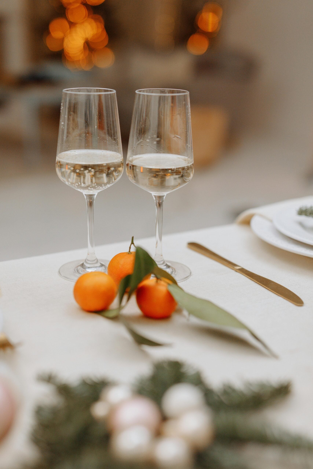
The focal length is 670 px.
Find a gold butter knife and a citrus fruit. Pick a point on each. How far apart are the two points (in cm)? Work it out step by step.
Gold butter knife: at (249, 274), depth ≈ 79.7 cm
Citrus fruit: at (122, 265), depth ≈ 74.2 cm
Difference in the image plane ≈ 14.9 cm
Depth difference = 79.7 - 74.2 = 5.5 cm
Total distance = √(difference in the image plane² + depth difference²) = √(14.9² + 5.5²) = 15.9 cm
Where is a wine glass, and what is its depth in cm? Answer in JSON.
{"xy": [161, 155], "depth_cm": 76.6}
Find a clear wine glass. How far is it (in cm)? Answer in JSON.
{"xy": [88, 156], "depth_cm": 77.2}
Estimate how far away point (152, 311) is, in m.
0.687
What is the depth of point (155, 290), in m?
0.684
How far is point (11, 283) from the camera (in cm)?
77.0
